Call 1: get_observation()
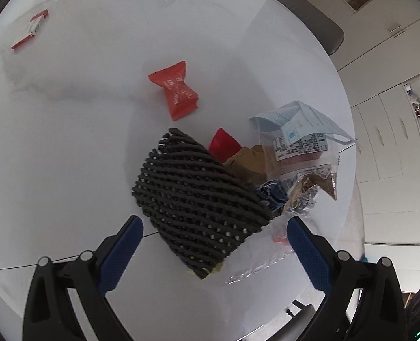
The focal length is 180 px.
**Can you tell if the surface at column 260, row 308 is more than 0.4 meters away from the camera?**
No.

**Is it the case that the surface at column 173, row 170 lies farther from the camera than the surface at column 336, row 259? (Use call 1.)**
Yes.

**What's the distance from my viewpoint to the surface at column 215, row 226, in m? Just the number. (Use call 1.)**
0.131

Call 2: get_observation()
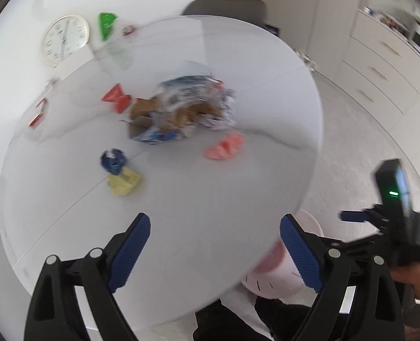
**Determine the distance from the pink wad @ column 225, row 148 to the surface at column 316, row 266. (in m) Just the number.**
0.205

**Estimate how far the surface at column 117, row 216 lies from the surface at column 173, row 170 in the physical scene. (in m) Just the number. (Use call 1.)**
0.101

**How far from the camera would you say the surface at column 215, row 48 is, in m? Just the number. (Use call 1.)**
0.274

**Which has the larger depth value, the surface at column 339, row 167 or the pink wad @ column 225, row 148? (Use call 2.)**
surface at column 339, row 167

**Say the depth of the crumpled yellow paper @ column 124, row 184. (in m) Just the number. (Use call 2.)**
0.239

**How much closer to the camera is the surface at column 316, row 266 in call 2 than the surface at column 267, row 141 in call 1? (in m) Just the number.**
0.140

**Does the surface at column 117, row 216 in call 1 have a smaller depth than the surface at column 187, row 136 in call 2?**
Yes.

